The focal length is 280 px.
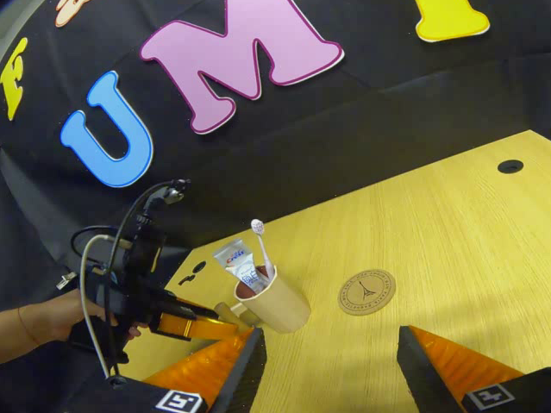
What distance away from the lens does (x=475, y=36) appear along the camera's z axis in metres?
0.342

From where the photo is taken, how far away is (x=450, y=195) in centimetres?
43.3

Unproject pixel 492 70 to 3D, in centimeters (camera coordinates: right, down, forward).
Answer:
(43.0, -33.0, 37.6)

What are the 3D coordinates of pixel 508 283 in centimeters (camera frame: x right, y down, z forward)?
(26.2, 10.0, 22.4)

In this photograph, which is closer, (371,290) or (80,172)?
(371,290)

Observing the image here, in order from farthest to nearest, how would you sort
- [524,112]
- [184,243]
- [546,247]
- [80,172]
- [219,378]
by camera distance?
[184,243] > [80,172] > [524,112] > [546,247] > [219,378]

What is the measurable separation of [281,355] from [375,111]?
526 millimetres

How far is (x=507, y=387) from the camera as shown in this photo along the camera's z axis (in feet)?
0.165

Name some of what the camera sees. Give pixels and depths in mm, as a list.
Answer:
- beige cup (278, 305): 366 mm
- round cork coaster (366, 291): 362 mm
- toothpaste tube (239, 259): 399 mm

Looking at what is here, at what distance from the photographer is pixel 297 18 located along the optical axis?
16.21 inches

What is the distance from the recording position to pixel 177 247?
0.926m

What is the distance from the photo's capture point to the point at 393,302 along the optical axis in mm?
316

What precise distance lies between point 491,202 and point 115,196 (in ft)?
3.085

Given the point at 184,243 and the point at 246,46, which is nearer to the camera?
the point at 246,46

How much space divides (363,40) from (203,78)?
329 mm

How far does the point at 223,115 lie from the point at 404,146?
0.399 m

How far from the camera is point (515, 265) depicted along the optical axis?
0.235 m

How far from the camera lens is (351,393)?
23.0 cm
